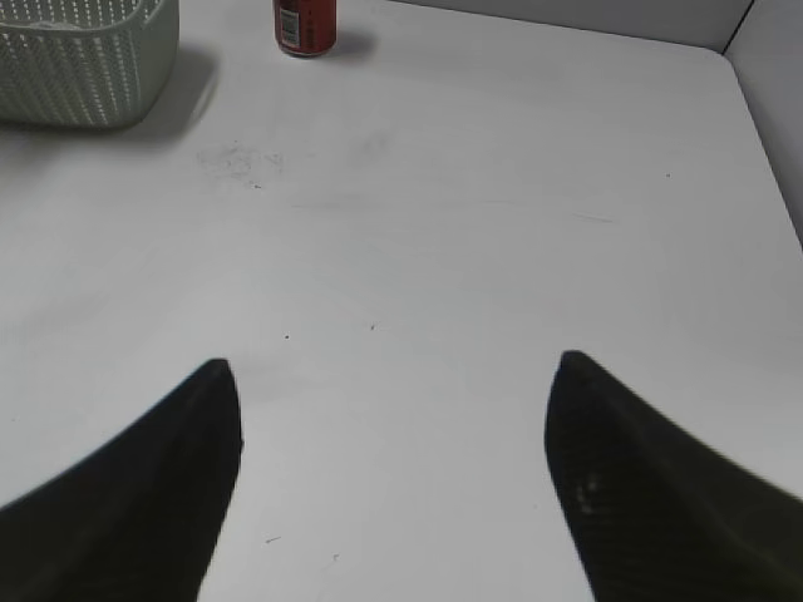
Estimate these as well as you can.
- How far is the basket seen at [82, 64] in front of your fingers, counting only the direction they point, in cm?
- The basket seen at [82, 64]: 33.5 centimetres.
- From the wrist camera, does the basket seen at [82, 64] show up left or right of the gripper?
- My answer: left.
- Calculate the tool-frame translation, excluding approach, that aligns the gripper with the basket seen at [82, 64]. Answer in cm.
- You'd move 20.1 centimetres to the left and 3.2 centimetres up.
